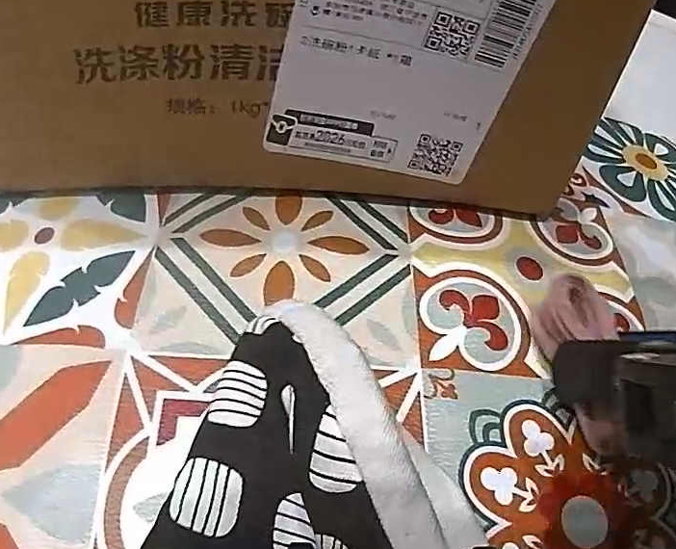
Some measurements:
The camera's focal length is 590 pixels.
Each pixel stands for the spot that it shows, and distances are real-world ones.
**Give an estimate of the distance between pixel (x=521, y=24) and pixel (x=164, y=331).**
The straight-line distance between pixel (x=521, y=24) and pixel (x=164, y=331) is 5.7 inches.

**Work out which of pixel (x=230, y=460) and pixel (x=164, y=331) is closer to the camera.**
The nearer to the camera, of pixel (x=230, y=460) and pixel (x=164, y=331), is pixel (x=230, y=460).

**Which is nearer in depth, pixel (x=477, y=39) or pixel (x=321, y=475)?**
Depth-wise, of pixel (x=477, y=39) and pixel (x=321, y=475), the nearer is pixel (x=321, y=475).

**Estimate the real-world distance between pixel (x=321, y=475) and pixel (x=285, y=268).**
The distance from pixel (x=321, y=475) to pixel (x=285, y=268) is 3.7 inches.

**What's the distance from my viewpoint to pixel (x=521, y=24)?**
Pixel (x=521, y=24) appears at a camera distance of 6.6 inches.

